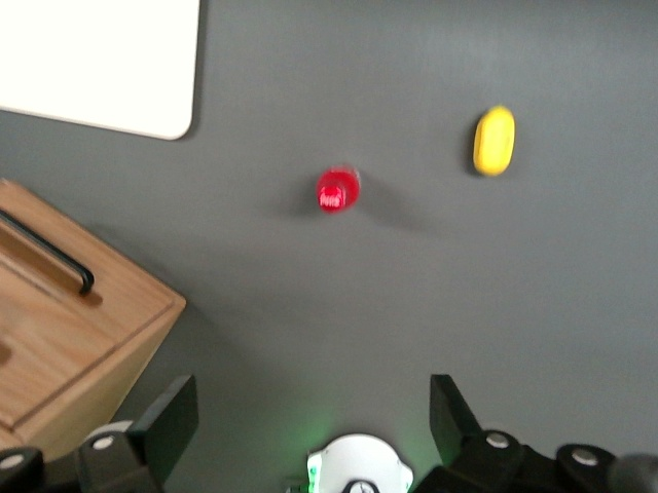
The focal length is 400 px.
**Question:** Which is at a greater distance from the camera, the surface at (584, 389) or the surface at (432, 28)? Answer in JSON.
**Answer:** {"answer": "surface at (584, 389)"}

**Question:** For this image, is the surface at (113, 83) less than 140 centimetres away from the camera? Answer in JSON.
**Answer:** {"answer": true}

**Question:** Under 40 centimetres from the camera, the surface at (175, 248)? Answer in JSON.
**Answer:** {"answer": false}

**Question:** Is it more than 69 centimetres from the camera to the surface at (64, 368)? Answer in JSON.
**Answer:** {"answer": false}

